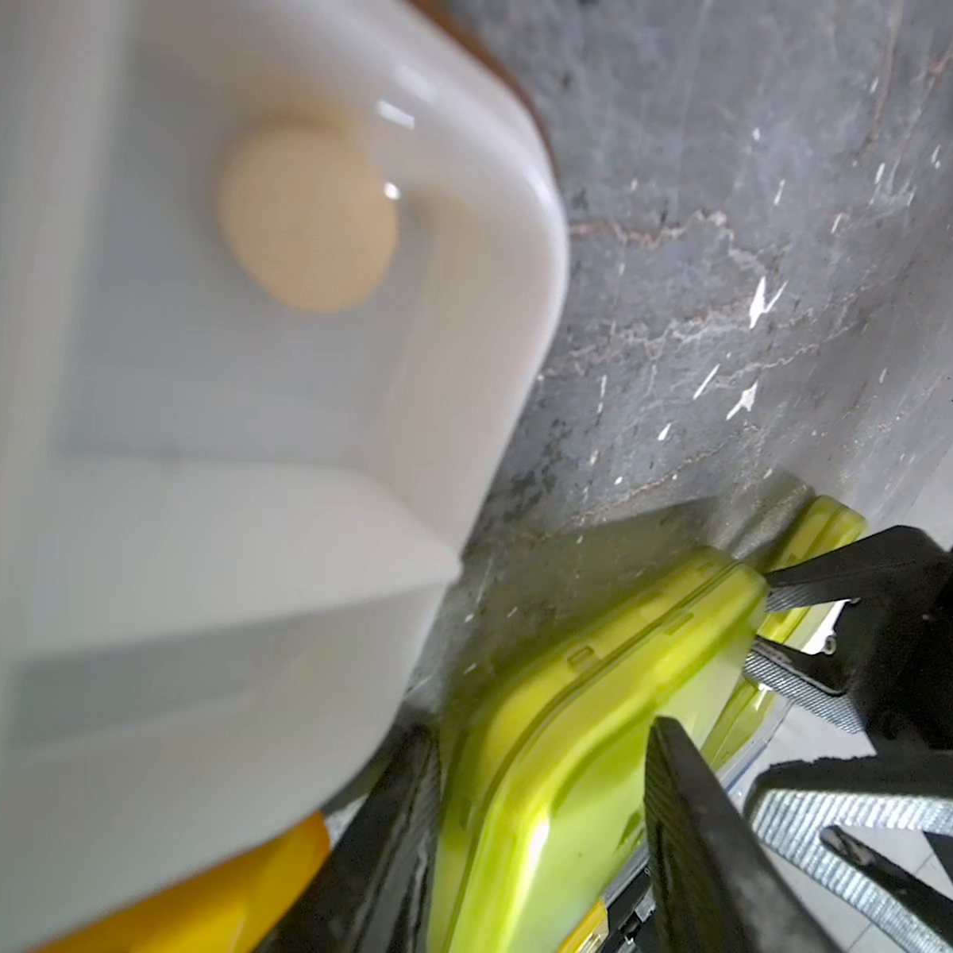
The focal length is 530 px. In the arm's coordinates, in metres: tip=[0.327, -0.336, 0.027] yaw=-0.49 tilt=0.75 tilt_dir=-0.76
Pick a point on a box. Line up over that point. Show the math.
Box: at (546, 785)
Where the gripper would land: (540, 757)
Offset right in the image ≈ -0.005 m
Offset up in the image ≈ 0.009 m, ignoring height (the point only appears below the landing spot because of the viewpoint)
Image right, in the arm's axes = (cos(yaw), sin(yaw)) = (cos(-0.49), sin(-0.49)) = (0.882, -0.471)
Image up, in the arm's axes = (-sin(yaw), cos(yaw)) = (0.471, 0.882)
Move = offset right × image right + offset up × image up = -0.005 × (0.882, -0.471) + 0.009 × (0.471, 0.882) = (0.000, 0.010) m
Goal = tip + move = (0.327, -0.336) + (0.000, 0.010) = (0.327, -0.326) m
Distance to move = √(0.000² + 0.010²) = 0.010 m
Lined up to begin with (within 0.02 m)? 0.010 < 0.02, so yes
